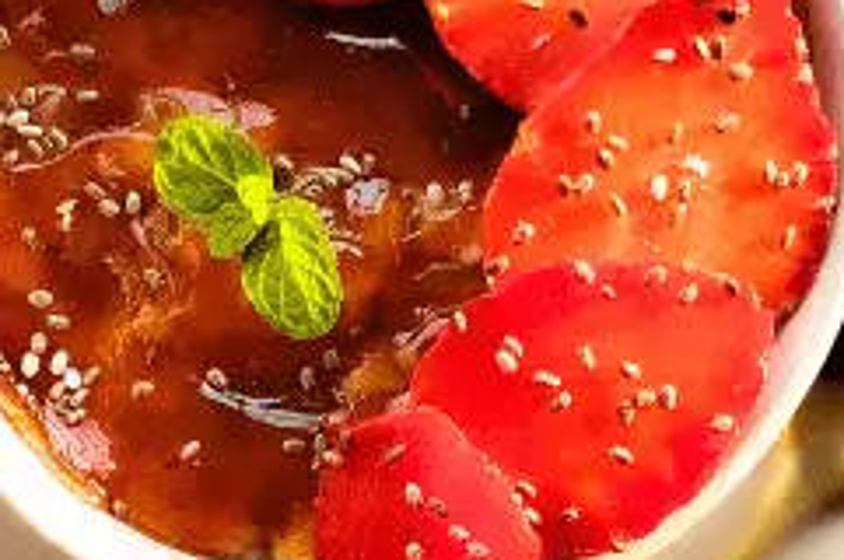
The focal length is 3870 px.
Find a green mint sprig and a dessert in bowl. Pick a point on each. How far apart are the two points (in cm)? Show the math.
Green mint sprig: at (250, 222), depth ≈ 35.6 cm
Dessert in bowl: at (390, 141), depth ≈ 36.7 cm
Difference across the image ≈ 1.5 cm
Depth difference = 36.7 − 35.6 = 1.1 cm
Total distance = √(difference across the image² + depth difference²) = √(1.5² + 1.1²) = 1.9 cm
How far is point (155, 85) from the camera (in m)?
0.37
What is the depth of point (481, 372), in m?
0.35
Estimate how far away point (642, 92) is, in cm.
35.3
